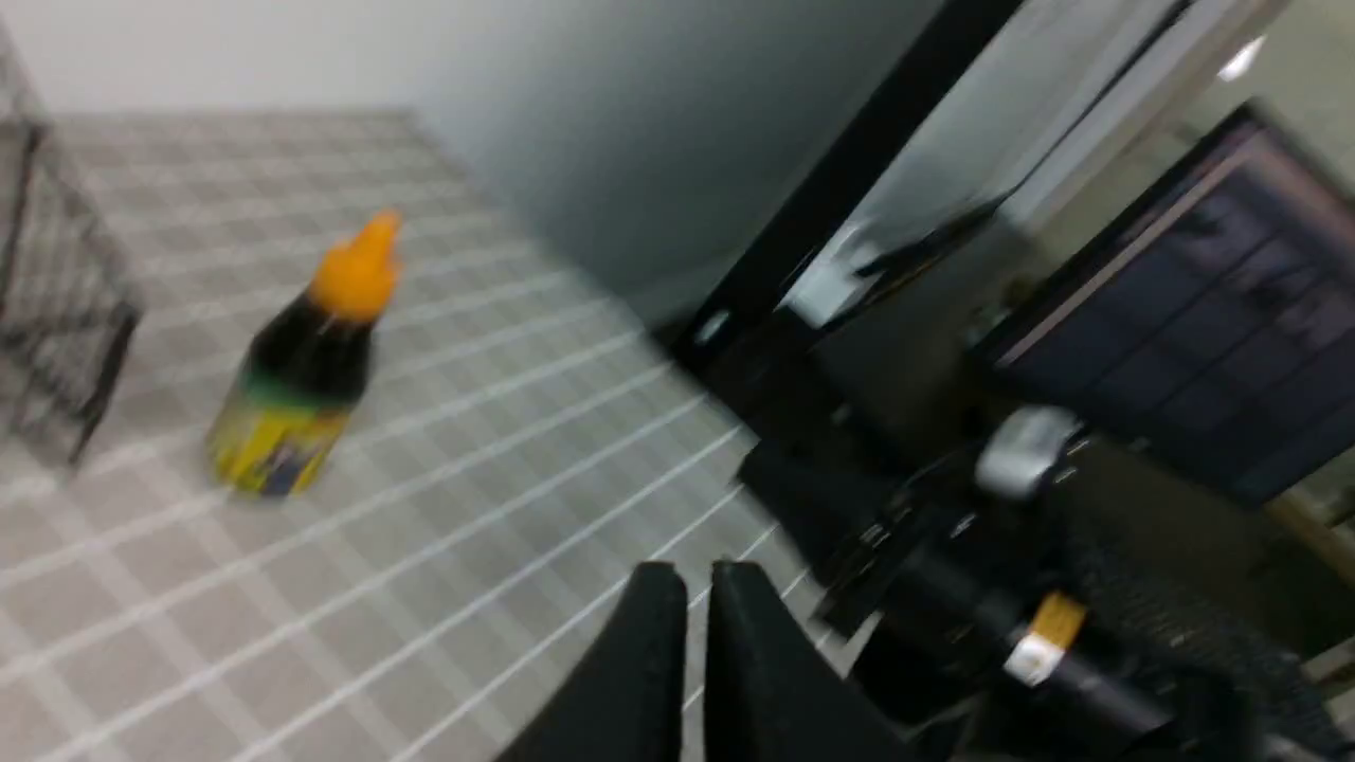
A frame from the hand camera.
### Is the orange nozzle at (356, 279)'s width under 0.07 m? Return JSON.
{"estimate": true}

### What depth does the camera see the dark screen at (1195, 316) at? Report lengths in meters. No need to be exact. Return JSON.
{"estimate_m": 1.09}

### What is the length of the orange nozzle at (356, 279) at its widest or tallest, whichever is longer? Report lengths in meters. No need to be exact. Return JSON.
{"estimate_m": 0.06}

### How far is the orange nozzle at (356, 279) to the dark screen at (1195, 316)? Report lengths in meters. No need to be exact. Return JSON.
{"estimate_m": 0.99}

